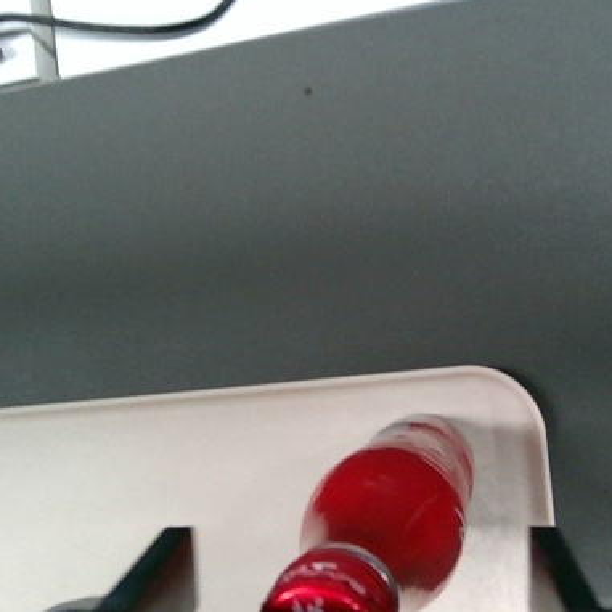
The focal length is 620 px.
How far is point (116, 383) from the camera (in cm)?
32.9
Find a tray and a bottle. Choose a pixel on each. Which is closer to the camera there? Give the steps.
Tray: pixel (65, 476), depth ≈ 33.1 cm
Bottle: pixel (394, 524), depth ≈ 17.0 cm
Comparison: 17.0 < 33.1
Closer to the camera: bottle
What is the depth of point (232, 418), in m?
0.32
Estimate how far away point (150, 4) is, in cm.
34.5
